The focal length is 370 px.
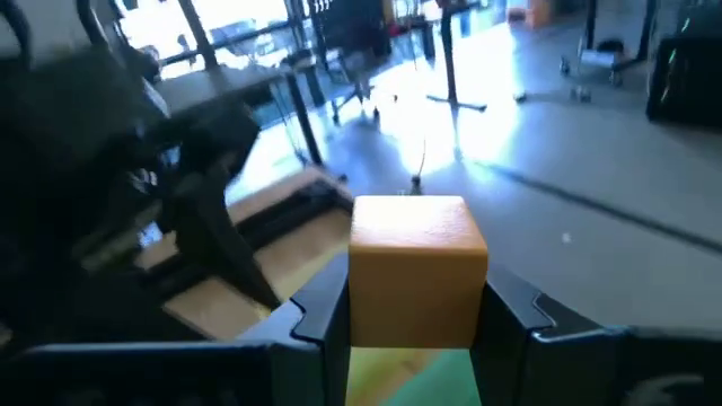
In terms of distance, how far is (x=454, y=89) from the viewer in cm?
322.3

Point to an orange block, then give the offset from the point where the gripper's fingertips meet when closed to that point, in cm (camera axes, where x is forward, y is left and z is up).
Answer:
(417, 283), offset (-2.8, -0.1, 0.1)

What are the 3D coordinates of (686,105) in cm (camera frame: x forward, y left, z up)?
(215.7, -190.3, 58.8)

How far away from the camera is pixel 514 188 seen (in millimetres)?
1987

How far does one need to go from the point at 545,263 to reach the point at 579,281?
14.5cm

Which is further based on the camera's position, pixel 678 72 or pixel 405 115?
pixel 405 115

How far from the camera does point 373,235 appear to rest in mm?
84

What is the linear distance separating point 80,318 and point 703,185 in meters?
2.31

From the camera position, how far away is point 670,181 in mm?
1779

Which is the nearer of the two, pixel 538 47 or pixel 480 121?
pixel 480 121

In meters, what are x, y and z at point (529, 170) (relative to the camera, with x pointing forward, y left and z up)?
(2.099, -0.936, 0.191)

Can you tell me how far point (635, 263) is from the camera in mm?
1418

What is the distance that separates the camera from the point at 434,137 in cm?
272.5

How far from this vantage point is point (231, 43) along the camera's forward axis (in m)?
2.91

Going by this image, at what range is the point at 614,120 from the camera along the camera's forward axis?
7.897ft

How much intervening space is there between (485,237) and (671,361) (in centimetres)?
176.9

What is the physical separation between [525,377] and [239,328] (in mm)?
425

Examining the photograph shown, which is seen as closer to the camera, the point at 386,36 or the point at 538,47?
the point at 386,36
